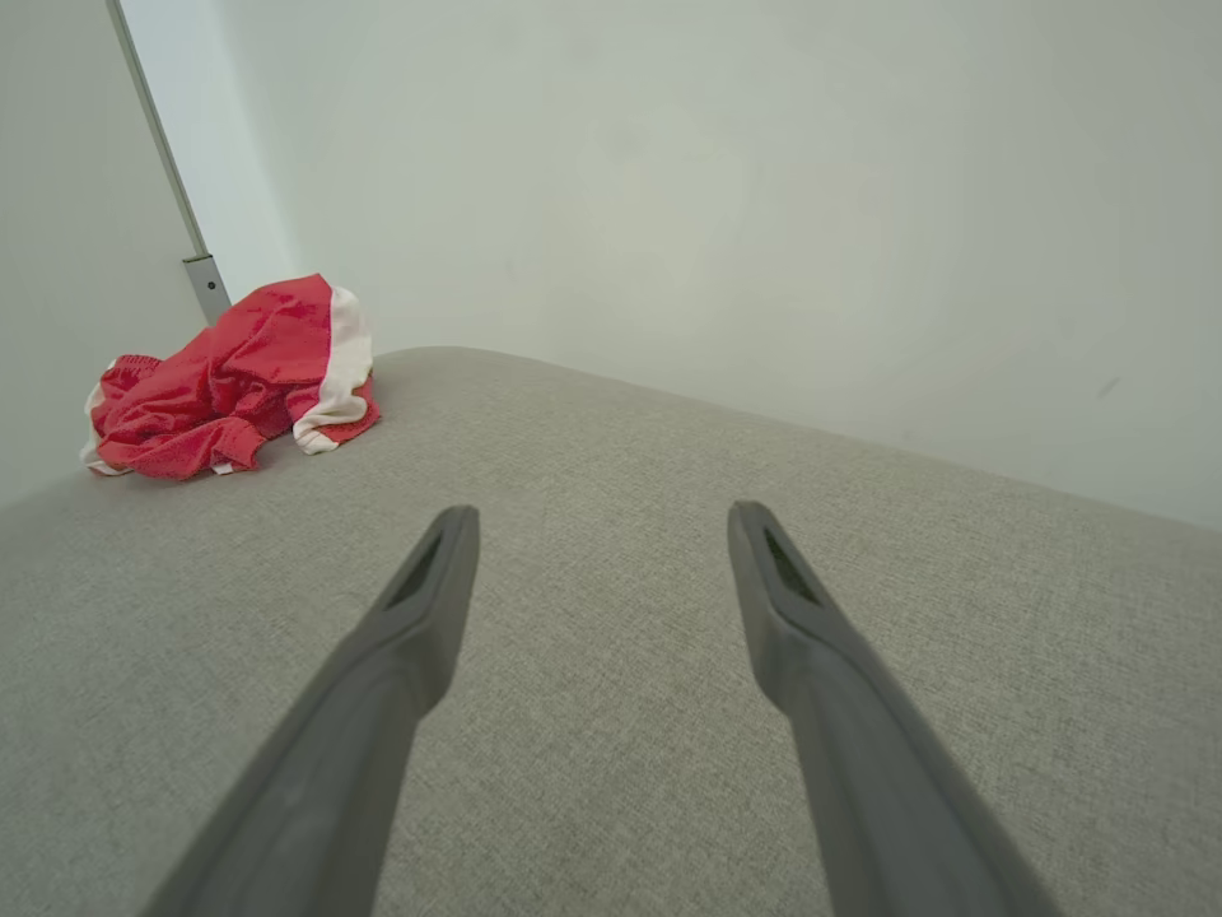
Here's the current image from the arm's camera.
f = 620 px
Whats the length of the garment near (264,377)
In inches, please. Approximately 7 in
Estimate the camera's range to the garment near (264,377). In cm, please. Approximately 38 cm
